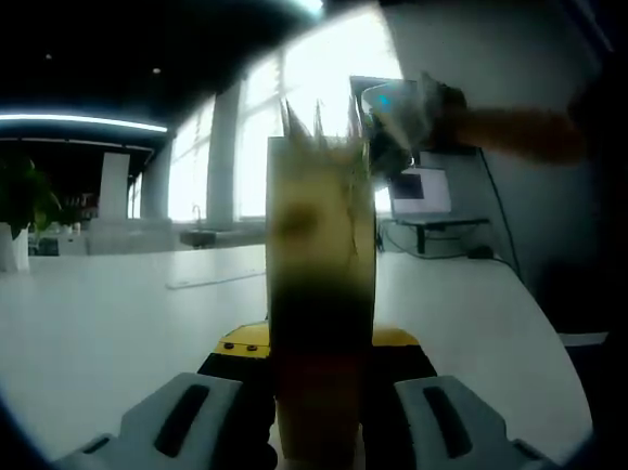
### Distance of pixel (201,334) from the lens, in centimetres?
About 21.9 cm.

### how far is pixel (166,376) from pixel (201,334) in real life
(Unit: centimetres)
About 8.8 cm.

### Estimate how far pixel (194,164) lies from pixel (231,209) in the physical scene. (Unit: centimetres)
About 131.5 cm.

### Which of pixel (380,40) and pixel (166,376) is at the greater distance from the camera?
Pixel (380,40).

